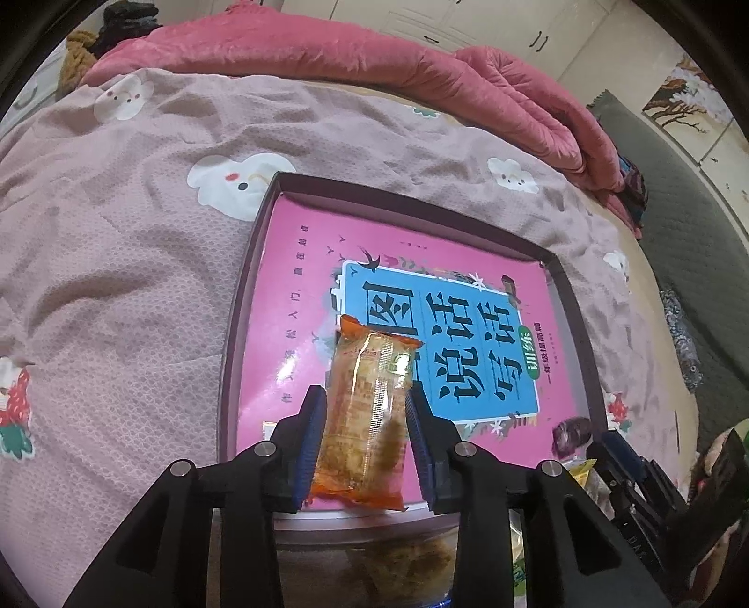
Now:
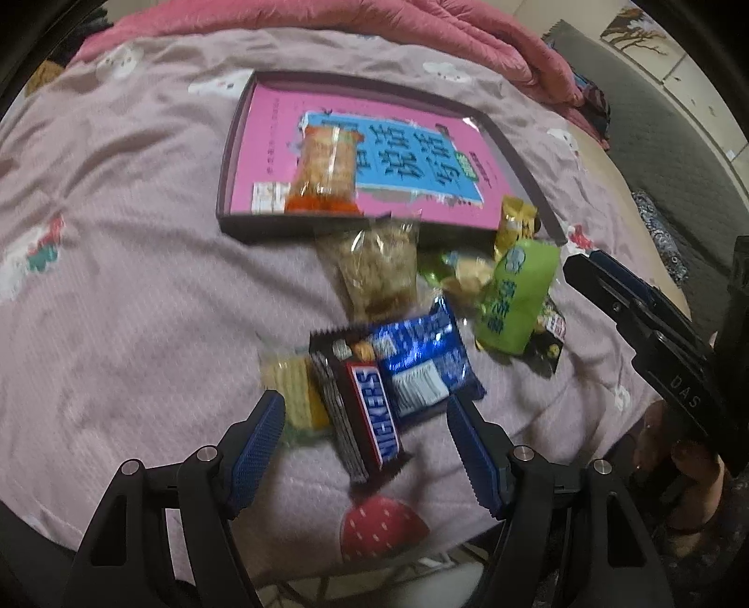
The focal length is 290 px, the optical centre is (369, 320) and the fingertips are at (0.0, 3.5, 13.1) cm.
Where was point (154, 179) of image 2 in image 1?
[130, 370]
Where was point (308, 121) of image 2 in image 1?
[345, 287]
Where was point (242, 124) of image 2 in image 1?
[249, 291]
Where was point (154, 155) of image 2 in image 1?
[127, 320]
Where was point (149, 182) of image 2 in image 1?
[124, 370]
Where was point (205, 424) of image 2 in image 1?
out of view
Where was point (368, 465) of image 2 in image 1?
out of view
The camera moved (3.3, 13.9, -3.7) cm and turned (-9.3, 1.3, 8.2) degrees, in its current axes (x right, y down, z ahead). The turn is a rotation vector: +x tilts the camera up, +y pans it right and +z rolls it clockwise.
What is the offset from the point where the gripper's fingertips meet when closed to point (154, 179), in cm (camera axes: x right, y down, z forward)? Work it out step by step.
Match in image 1: (130, 370)
Lens distortion: too large to triangulate
Depth ≈ 15.8 cm
Right of the camera ≈ -16.6 cm
Down from the camera ≈ -10.9 cm
Offset = (right, down, depth) - fingertips = (-16.6, -10.9, 15.8) - (0.0, 3.5, 13.1) = (-16.6, -14.4, 2.7) cm
Between the fingers? no
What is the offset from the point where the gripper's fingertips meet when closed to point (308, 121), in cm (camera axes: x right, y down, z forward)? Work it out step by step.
Match in image 1: (345, 287)
Lens distortion: too large to triangulate
Depth ≈ 22.6 cm
Right of the camera ≈ -5.9 cm
Down from the camera ≈ -19.1 cm
Offset = (right, down, depth) - fingertips = (-5.9, -19.1, 22.6) - (0.0, 3.5, 13.1) = (-5.9, -22.6, 9.5) cm
Between the fingers? no
